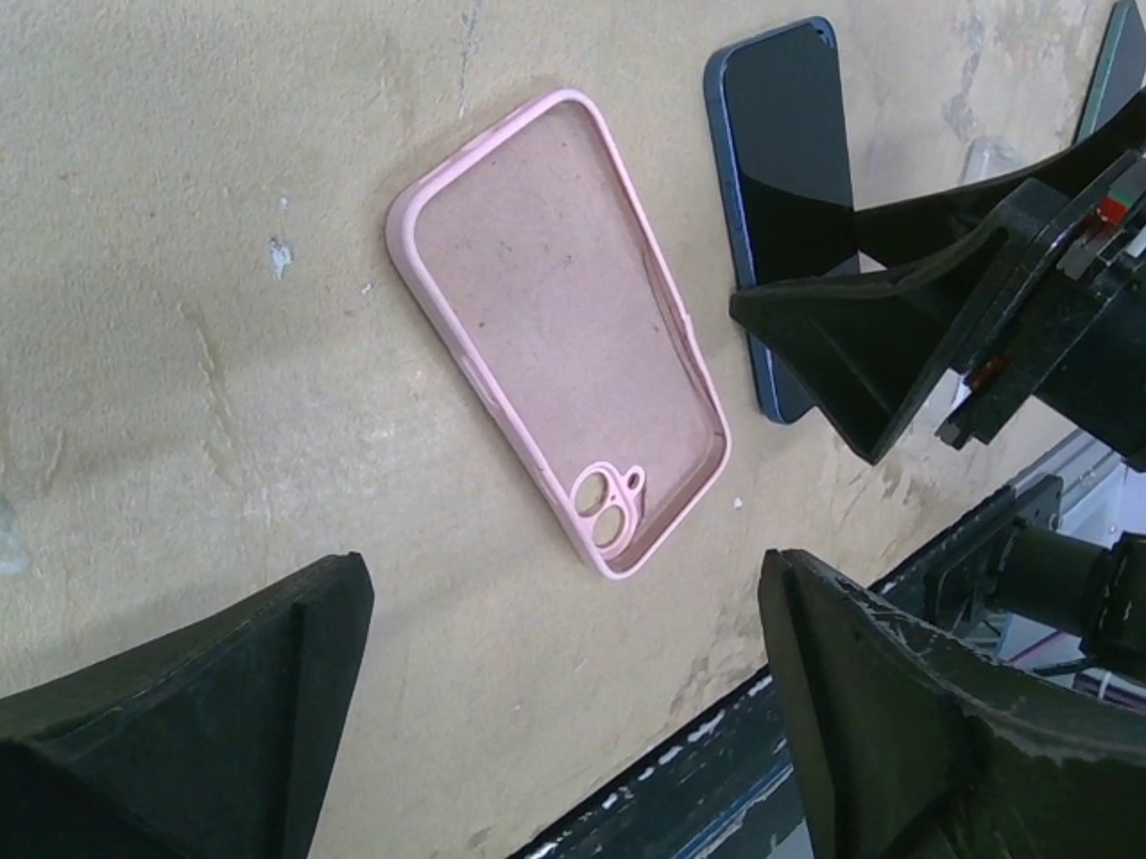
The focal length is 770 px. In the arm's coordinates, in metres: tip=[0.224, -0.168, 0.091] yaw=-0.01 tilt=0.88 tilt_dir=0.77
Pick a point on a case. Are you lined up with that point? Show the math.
Case: pixel (563, 323)
Spot straight below the gripper: (374, 467)
Offset right in the picture ≈ 0.064 m
Offset up in the picture ≈ 0.036 m
Picture right, in the arm's axes = (cos(yaw), sin(yaw)) = (cos(-0.01), sin(-0.01)) = (1.000, -0.010)
Picture up, in the arm's axes = (-sin(yaw), cos(yaw)) = (0.010, 1.000)
Move = offset right × picture right + offset up × picture up = 0.064 × (1.000, -0.010) + 0.036 × (0.010, 1.000) = (0.064, 0.035) m
Target = tip + move = (0.224, -0.168) + (0.064, 0.035) = (0.288, -0.133) m
Length of the move = √(0.064² + 0.035²) = 0.073 m
Lined up (within 0.02 m)? 0.073 ≥ 0.02, so no
